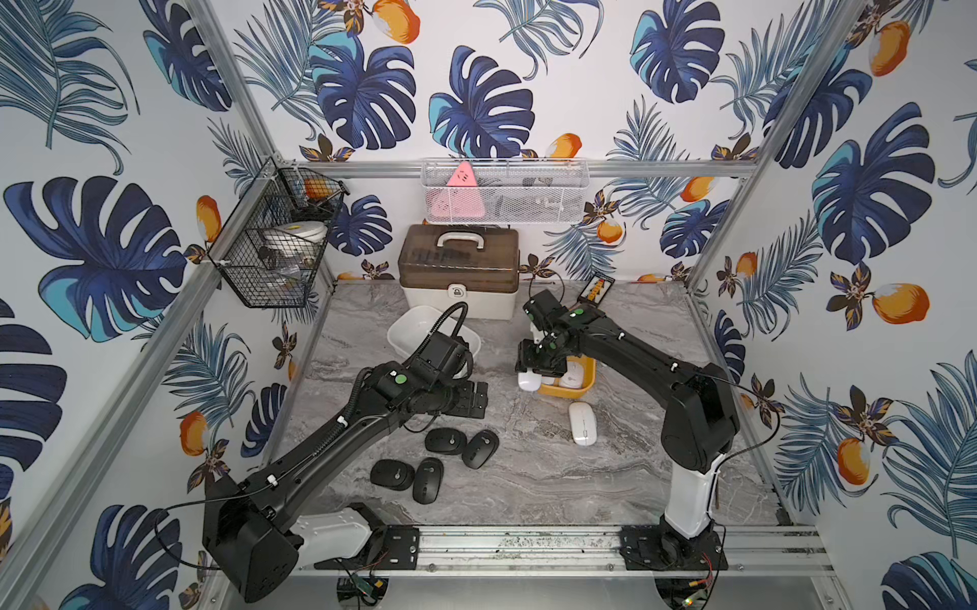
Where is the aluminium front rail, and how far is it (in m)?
(444, 550), 0.772 m
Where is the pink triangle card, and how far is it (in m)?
(460, 199), 0.885 m
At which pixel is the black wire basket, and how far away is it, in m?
(269, 255), 0.957 m
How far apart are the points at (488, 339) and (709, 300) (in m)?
0.717
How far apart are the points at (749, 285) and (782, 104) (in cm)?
41.7
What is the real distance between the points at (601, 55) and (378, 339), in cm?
87.8
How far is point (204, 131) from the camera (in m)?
0.744
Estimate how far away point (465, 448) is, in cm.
87.4
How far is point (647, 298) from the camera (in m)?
1.206
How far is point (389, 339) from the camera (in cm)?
101.1
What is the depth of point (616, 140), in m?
0.912
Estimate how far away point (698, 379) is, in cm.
52.6
